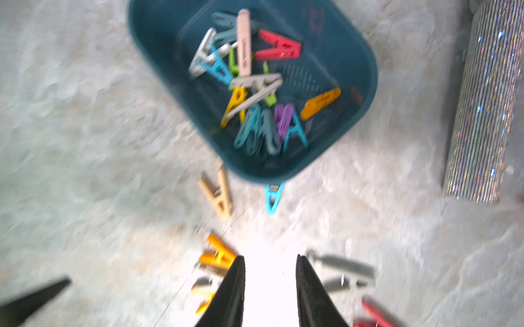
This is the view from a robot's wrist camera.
In this image, the farther of the orange clothespin at (321, 101) and the dark teal storage box at (170, 25) from the gripper's fingertips is the dark teal storage box.
The horizontal direction the dark teal storage box at (170, 25) must move in the image to reach the teal clothespin at (295, 130) is right.
Vertical direction of the dark teal storage box at (170, 25) from the teal clothespin at (295, 130) in the frame: up
